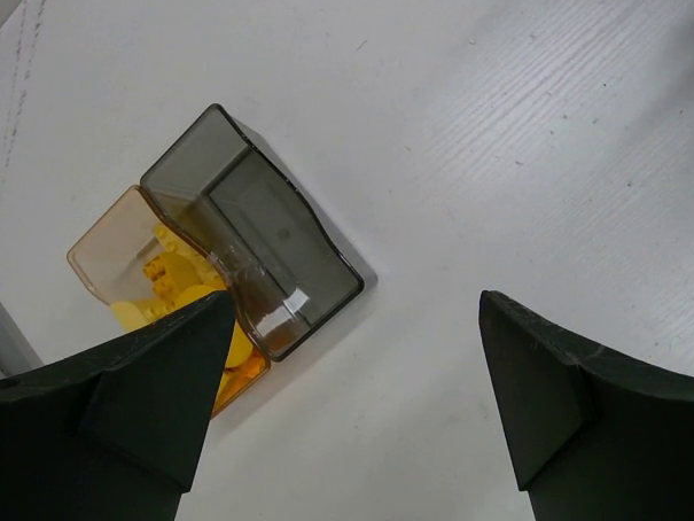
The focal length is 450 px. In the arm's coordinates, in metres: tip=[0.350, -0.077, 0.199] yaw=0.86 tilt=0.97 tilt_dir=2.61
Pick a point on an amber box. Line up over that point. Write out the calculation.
Amber box: pixel (115, 256)
Where the gripper would land: (424, 287)
Error right in the picture ≈ -0.241 m
Error up in the picture ≈ 0.024 m
Picture right, in the arm's axes = (cos(yaw), sin(yaw)) = (cos(0.86), sin(0.86)) = (0.652, 0.758)
Picture up, in the arm's axes = (-sin(yaw), cos(yaw)) = (-0.758, 0.652)
Move = error right × picture right + error up × picture up = -0.241 × (0.652, 0.758) + 0.024 × (-0.758, 0.652) = (-0.175, -0.167) m
Target = tip + move = (0.350, -0.077) + (-0.175, -0.167) = (0.175, -0.244) m
Distance to move = √((-0.175)² + (-0.167)²) = 0.242 m
Lined up to begin with (within 0.02 m)? 0.242 ≥ 0.02, so no
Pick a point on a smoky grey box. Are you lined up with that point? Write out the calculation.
Smoky grey box: pixel (258, 228)
Where the gripper would land: (424, 287)
Error right in the picture ≈ -0.131 m
Error up in the picture ≈ 0.046 m
Picture right, in the arm's axes = (cos(yaw), sin(yaw)) = (cos(0.86), sin(0.86)) = (0.652, 0.758)
Picture up, in the arm's axes = (-sin(yaw), cos(yaw)) = (-0.758, 0.652)
Move = error right × picture right + error up × picture up = -0.131 × (0.652, 0.758) + 0.046 × (-0.758, 0.652) = (-0.120, -0.069) m
Target = tip + move = (0.350, -0.077) + (-0.120, -0.069) = (0.230, -0.146) m
Distance to move = √((-0.120)² + (-0.069)²) = 0.138 m
Lined up (within 0.02 m)? 0.138 ≥ 0.02, so no
